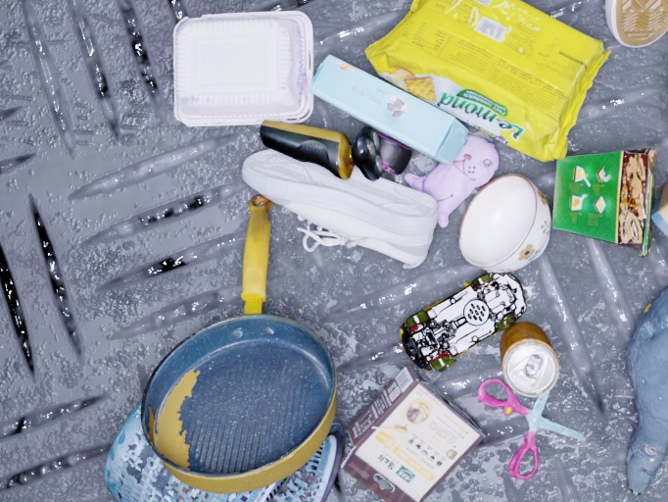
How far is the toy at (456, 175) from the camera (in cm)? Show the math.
Endpoints: (429, 195), (493, 143)
Real span ≈ 9.5 cm
Apparent span = sqrt((493 - 429)^2 + (195 - 143)^2) = 82 px
Focal length ≈ 900 px
Distance from the camera = focal length * real span / apparent span = 900 * 9.5 / 82 = 104.3 cm
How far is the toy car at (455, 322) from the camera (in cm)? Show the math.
Endpoints: (408, 355), (519, 280)
Real span ≈ 15.3 cm
Apparent span = sqrt((519 - 408)^2 + (355 - 280)^2) = 134 px
Distance from the camera = focal length * real span / apparent span = 900 * 15.3 / 134 = 102.8 cm
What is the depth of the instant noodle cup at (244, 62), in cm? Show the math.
Endpoints: (173, 66), (314, 66)
Real span ≈ 16.9 cm
Apparent span = 314 - 173 = 141 px
Distance from the camera = focal length * real span / apparent span = 900 * 16.9 / 141 = 107.9 cm
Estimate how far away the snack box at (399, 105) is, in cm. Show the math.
Endpoints: (314, 72), (462, 147)
Real span ≈ 18.8 cm
Apparent span = sqrt((462 - 314)^2 + (147 - 72)^2) = 166 px
Distance from the camera = focal length * real span / apparent span = 900 * 18.8 / 166 = 101.9 cm
